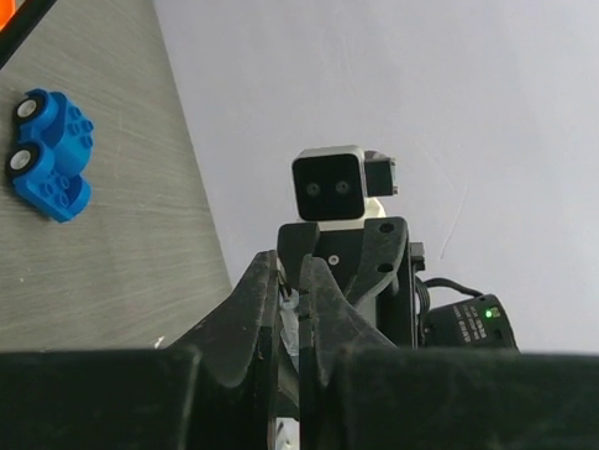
<question>distance from camera to the surface at (539, 334)? Tell me briefly.</question>
<answer>I'd say 740 mm.</answer>
<question>Depth reading at the surface at (379, 111)? Tell me briefly.</question>
<answer>Somewhere near 781 mm.</answer>
<question>Give me the depth of the surface at (550, 160). Tell me briefly.</question>
<answer>About 745 mm from the camera.</answer>
<question>Based on this photo, what's the distance between the surface at (295, 169) and the surface at (379, 111)? Tell me briefly.</question>
<answer>That's roughly 495 mm.</answer>
<question>Verify: the surface at (178, 266) has smaller depth from the camera than the surface at (416, 47).</question>
<answer>Yes.</answer>
<question>What is the depth value of the surface at (295, 169)? Tell me briefly.</question>
<answer>The depth is 319 mm.</answer>
<question>At what distance from the camera does the surface at (384, 110) appear? Tell me briefly.</question>
<answer>Depth: 779 mm.</answer>
<question>What is the direct line distance between the surface at (550, 160) and the surface at (539, 334)? Tell me briefly.</question>
<answer>242 mm</answer>
